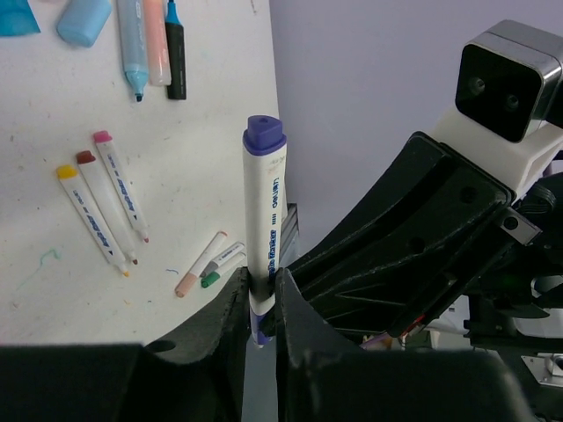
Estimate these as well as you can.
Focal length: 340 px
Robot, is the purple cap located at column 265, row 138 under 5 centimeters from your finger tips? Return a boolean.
false
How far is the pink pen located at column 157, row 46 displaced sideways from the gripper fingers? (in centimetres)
left: 11.2 centimeters
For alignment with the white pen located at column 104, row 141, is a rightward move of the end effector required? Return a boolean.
false
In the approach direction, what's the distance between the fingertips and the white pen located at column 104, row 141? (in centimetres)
14.3 centimeters
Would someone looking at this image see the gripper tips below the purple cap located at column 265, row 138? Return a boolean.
true
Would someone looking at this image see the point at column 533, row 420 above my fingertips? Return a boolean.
false
